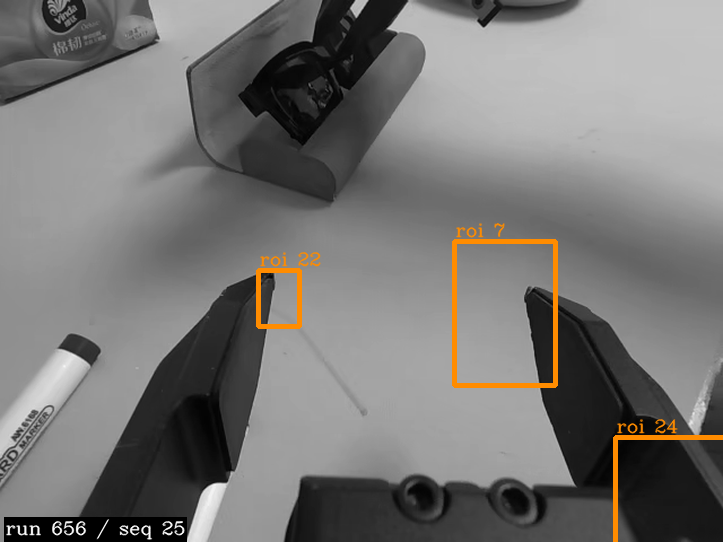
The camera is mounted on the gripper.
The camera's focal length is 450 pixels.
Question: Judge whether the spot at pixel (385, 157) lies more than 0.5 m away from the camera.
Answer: No.

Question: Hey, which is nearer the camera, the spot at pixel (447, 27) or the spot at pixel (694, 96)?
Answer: spot at pixel (694, 96)

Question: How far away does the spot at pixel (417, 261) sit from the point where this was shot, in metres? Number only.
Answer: 0.22

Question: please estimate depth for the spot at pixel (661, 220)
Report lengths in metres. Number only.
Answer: 0.25

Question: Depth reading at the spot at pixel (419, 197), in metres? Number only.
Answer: 0.25

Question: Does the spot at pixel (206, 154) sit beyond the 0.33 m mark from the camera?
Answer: No.

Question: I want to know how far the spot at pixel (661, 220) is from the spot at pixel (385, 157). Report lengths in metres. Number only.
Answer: 0.16

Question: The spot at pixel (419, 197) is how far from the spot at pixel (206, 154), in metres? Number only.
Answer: 0.13

